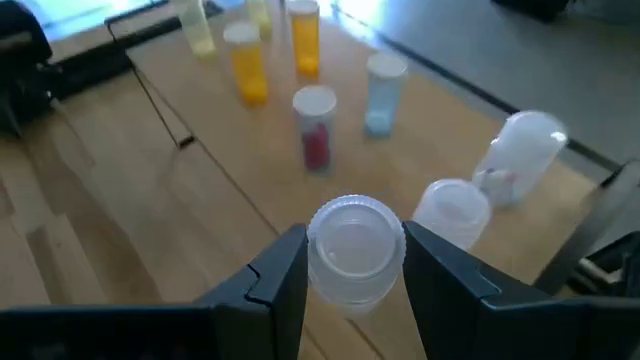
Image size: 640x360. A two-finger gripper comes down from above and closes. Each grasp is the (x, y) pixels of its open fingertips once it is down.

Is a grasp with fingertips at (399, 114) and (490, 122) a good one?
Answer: No

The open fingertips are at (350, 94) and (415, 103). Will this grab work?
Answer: Yes

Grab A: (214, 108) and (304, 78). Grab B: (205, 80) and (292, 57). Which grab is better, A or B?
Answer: B

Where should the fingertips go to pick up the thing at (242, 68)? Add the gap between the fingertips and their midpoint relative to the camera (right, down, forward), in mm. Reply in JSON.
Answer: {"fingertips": [[220, 72], [278, 62]], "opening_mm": 47, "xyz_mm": [-62, -92, 263]}

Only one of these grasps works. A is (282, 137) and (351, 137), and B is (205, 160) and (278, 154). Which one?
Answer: A

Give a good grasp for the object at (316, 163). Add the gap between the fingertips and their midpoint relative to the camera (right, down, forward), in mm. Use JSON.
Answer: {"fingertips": [[281, 137], [351, 134]], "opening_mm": 47, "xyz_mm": [-6, -30, 218]}

